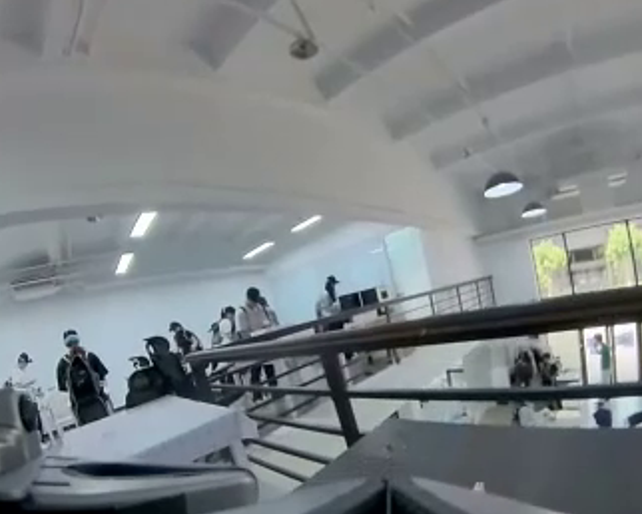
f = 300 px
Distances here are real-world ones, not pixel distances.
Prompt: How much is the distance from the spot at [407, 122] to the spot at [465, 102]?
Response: distance from the spot at [407, 122] to the spot at [465, 102] is roughly 0.89 meters

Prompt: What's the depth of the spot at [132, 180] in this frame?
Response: Along the camera's viewing axis, the spot at [132, 180] is 2.09 meters out.

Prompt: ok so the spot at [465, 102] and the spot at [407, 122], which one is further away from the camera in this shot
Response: Between the spot at [465, 102] and the spot at [407, 122], the greater distance from the camera belongs to the spot at [407, 122].

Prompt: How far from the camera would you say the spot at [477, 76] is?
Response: The scene depth at the spot at [477, 76] is 3.39 meters.

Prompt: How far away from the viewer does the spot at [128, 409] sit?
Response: The spot at [128, 409] has a depth from the camera of 1.85 meters.

